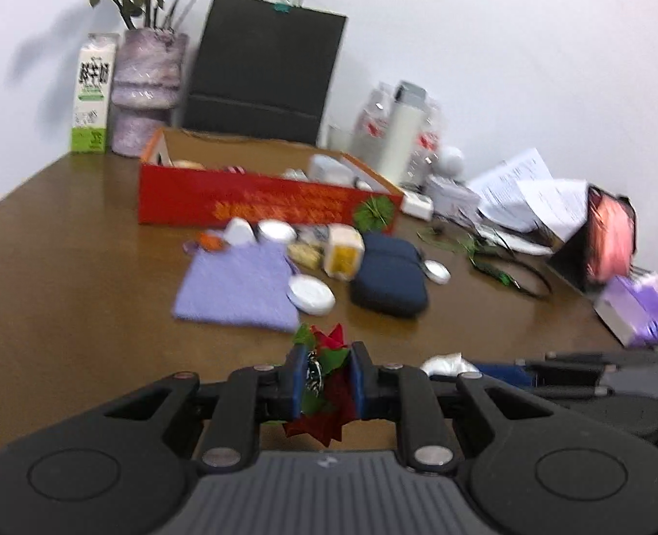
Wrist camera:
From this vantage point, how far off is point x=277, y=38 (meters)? 0.547 m
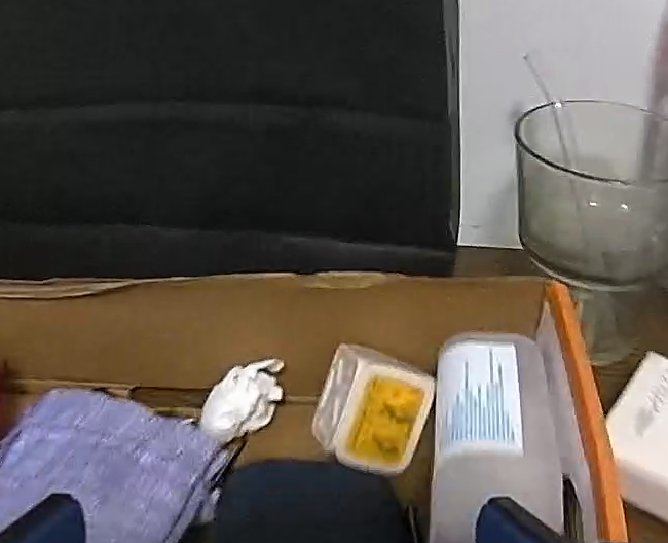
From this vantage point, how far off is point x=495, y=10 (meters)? 0.381 m
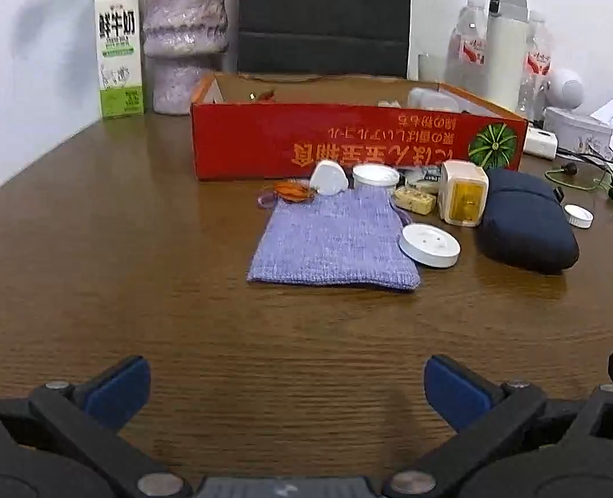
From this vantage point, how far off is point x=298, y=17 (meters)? 0.565 m
